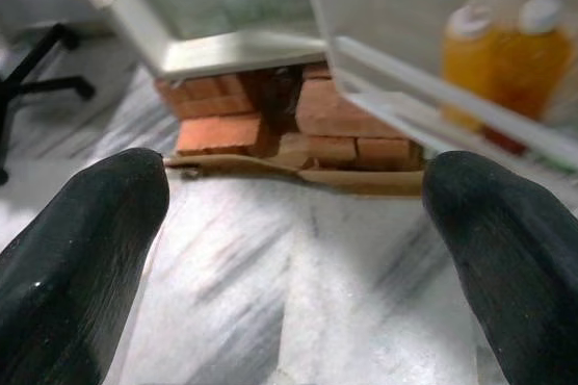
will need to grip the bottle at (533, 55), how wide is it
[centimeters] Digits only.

6.0

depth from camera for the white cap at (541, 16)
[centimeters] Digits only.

36.2

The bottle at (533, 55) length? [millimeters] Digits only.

107

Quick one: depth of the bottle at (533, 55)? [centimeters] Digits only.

38.2

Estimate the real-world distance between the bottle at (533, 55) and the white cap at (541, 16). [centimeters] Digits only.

3.6

